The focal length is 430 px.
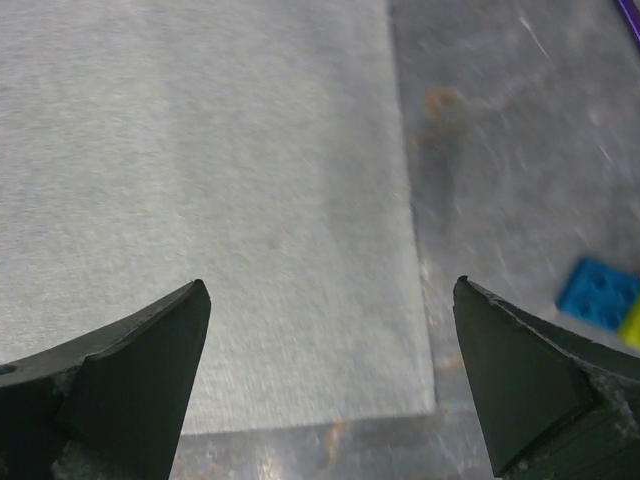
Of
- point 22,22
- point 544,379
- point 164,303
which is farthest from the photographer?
point 22,22

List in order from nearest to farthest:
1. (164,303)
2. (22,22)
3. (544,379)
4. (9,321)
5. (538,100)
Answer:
(544,379) → (164,303) → (538,100) → (22,22) → (9,321)

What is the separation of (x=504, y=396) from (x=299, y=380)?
17.9cm

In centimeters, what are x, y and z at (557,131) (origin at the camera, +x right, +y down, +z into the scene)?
(12.2, -5.6, 21.7)

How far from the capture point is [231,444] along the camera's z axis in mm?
282

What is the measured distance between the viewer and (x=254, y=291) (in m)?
0.26

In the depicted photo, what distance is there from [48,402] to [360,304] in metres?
0.19

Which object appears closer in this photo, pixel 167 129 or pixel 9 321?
pixel 167 129

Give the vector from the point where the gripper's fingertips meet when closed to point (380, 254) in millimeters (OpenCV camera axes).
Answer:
(31, -9, 93)

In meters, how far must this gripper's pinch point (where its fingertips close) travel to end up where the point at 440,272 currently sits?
0.11

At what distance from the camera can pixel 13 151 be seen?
0.831 feet

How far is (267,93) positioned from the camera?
0.754ft

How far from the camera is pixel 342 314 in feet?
0.83

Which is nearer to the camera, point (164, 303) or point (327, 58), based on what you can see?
point (164, 303)

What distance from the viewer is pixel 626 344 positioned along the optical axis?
237mm

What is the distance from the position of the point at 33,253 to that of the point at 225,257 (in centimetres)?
12.0

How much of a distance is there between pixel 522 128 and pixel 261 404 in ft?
0.72

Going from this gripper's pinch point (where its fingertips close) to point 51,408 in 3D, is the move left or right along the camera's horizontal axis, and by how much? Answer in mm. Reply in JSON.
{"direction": "left", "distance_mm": 46}

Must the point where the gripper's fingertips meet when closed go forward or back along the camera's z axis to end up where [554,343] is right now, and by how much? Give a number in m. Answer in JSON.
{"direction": "back", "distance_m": 0.061}

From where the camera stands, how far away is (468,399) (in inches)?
10.07

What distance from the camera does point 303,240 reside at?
0.24 metres

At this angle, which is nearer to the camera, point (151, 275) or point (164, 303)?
point (164, 303)

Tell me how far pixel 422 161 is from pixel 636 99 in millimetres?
109

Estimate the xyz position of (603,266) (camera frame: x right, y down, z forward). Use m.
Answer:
(0.151, 0.014, 0.223)

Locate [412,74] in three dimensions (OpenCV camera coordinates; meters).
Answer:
(0.047, -0.085, 0.219)

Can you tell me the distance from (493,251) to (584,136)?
0.07m

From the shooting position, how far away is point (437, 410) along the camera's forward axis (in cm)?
26.0
